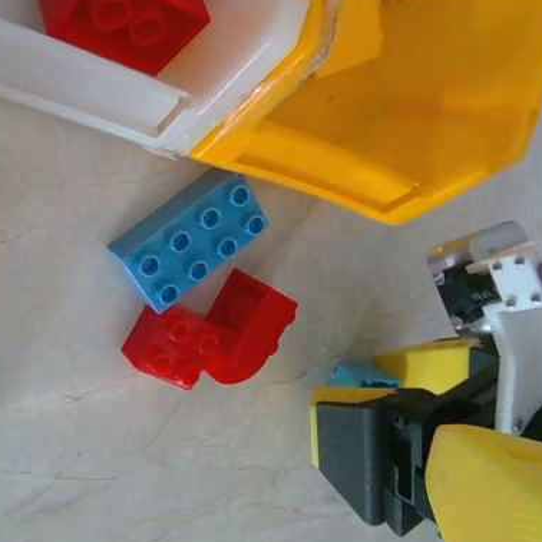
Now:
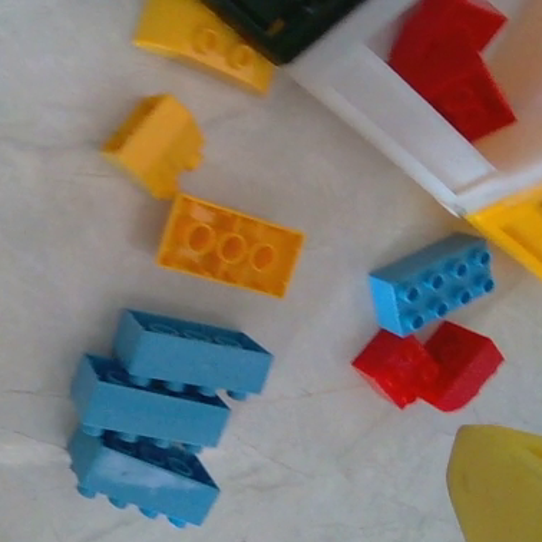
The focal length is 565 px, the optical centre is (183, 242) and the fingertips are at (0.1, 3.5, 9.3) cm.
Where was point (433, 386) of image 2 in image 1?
[216, 356]
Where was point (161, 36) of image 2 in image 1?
out of view
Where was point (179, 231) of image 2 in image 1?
out of view
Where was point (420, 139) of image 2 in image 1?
[68, 84]
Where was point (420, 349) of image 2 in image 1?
[188, 319]
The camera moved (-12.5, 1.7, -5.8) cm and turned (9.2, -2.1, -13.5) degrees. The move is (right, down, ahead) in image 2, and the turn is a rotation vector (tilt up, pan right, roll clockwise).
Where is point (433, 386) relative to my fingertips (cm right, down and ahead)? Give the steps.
In image 1: (216, 356)
Lens distortion: small
Corrected for the turn = (216, 356) rotated by (-9.2, 2.1, 13.5) degrees = (199, 461)
Parallax in x = 199 − 433 = -234 px
Pixels from centre = 199 − 183 = 16 px
Depth = (focal length × move right − pixels from centre × move ahead) / parallax = (565 × (-12.5) − 16 × (-5.8)) / (-234) = (-7062.5 − (-92.8)) / (-234) = -6969.7 / (-234) = 29.8 cm
Right of the camera = (x − centre x) × depth / focal length = (433 − 183) × 29.8 / 565 = 13.2 cm
Down from the camera = (y − centre y) × depth / focal length = (386 − 242) × 29.8 / 565 = 7.6 cm
Offset = (right, down, depth) − fingertips = (13.2, 7.6, 29.8) − (0.1, 3.5, 9.3) = (13.1, 4.1, 20.5) cm
Is that point where the fingertips would close? no
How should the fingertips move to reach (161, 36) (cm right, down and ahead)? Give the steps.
In image 1: out of view, so can't triangulate
Depth by eye ≈ 22.6 cm
Right of the camera = (x − centre x) × depth / focal length = (161 − 183) × 22.6 / 565 = -0.9 cm
Down from the camera = (y − centre y) × depth / focal length = (36 − 242) × 22.6 / 565 = -8.2 cm
Offset = (right, down, depth) − fingertips = (-0.9, -8.2, 22.6) − (0.1, 3.5, 9.3) = (-1.0, -11.7, 13.3) cm
Is that point where the fingertips would close? no
